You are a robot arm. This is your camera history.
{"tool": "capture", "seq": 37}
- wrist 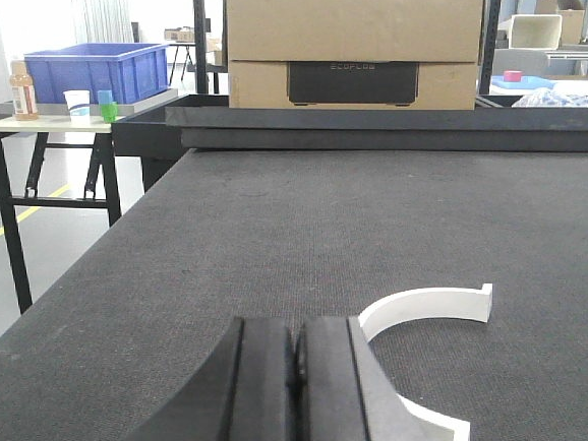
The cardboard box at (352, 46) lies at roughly 899 mm from the camera.
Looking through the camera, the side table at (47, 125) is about 1347 mm away.
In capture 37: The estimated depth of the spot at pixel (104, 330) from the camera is 406 mm.
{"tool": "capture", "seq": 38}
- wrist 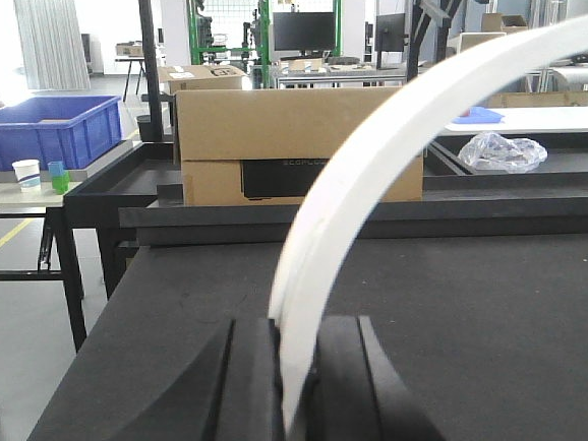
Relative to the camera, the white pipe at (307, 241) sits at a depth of 92 mm.
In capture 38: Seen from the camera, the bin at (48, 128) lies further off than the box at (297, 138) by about 459 mm.
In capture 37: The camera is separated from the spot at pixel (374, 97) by 931 mm.
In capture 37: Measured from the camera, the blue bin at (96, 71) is 1415 mm away.
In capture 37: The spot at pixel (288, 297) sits 451 mm from the camera.
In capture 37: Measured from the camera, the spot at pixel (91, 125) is 1336 mm away.
